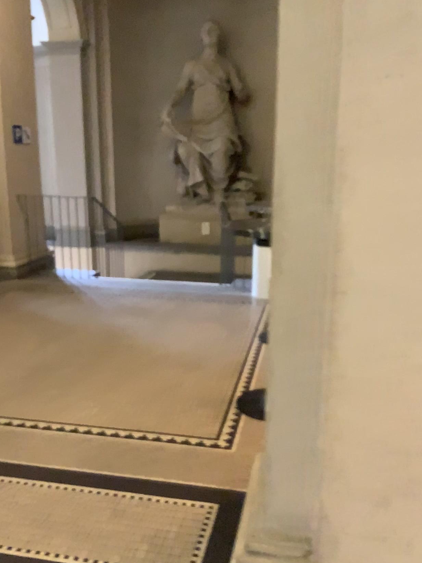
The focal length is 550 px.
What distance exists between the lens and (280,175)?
5.29 feet

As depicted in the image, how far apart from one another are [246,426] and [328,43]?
212 centimetres

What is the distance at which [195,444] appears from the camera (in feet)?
9.56

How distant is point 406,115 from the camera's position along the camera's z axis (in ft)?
4.35

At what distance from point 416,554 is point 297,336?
0.69 m

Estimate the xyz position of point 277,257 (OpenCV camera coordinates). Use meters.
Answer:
(0.20, -0.07, 1.64)

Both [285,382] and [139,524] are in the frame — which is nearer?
[285,382]

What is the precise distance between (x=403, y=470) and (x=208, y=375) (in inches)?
93.0

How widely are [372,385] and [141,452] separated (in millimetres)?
1674

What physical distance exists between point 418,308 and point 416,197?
281 mm

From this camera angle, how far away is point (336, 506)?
1.58 metres

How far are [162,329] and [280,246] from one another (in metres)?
3.28

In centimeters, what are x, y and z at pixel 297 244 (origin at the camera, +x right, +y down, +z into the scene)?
(25, -11, 162)

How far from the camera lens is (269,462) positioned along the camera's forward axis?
1.78 m

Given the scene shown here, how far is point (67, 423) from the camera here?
3.14m

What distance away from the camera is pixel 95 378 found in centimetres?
379

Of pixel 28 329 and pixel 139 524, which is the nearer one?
pixel 139 524

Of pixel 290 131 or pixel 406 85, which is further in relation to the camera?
pixel 290 131

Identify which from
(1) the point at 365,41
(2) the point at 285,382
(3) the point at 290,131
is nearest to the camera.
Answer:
(1) the point at 365,41

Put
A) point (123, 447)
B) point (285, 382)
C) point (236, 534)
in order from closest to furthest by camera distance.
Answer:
point (285, 382)
point (236, 534)
point (123, 447)

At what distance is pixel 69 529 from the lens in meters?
2.25

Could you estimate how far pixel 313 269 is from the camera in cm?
163

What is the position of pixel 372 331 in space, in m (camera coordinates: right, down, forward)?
(0.42, 0.13, 1.45)
